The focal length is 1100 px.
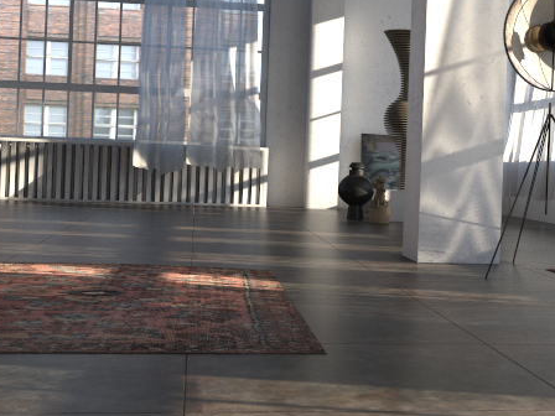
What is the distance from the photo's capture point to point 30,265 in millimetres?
6355

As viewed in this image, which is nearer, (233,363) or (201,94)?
(233,363)

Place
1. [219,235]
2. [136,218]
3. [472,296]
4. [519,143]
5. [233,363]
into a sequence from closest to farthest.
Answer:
[233,363], [472,296], [219,235], [136,218], [519,143]

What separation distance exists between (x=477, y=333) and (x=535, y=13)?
3.43 meters

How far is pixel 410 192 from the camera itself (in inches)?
309

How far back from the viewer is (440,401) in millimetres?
3065

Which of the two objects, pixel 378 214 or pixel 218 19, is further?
pixel 218 19

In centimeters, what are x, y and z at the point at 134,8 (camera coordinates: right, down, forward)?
(-205, -289, 1608)

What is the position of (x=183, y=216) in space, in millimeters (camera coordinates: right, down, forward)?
(-1056, 88, 12792)

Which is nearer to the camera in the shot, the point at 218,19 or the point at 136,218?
the point at 136,218

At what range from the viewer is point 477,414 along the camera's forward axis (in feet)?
9.57

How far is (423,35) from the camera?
7.56m

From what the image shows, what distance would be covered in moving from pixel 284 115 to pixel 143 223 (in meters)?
5.62

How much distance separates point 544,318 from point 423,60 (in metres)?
3.13

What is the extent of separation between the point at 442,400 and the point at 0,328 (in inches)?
72.8

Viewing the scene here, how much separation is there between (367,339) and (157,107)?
39.4ft

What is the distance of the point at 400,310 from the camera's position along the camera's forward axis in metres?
5.00

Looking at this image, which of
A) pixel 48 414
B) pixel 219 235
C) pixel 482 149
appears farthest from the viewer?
pixel 219 235

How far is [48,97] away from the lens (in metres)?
16.1

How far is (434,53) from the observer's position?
24.5ft

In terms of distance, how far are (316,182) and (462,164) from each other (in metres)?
8.55

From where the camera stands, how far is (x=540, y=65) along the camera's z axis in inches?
280

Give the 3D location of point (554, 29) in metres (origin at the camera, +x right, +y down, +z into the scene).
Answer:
(1.79, -1.16, 6.93)
